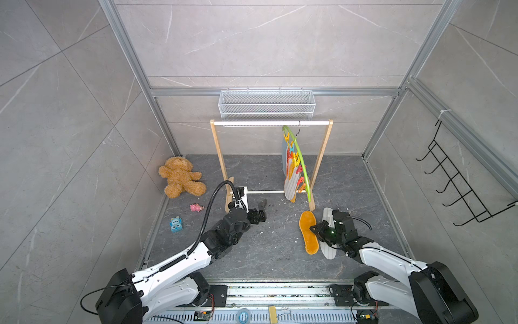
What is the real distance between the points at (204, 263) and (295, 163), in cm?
50.5
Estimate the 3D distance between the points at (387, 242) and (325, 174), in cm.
44.2
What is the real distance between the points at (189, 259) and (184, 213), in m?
0.512
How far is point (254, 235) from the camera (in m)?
0.908
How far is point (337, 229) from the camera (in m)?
0.718
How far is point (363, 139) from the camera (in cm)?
118.3
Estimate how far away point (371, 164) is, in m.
1.252
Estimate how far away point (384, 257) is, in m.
0.543
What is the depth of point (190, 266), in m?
0.497
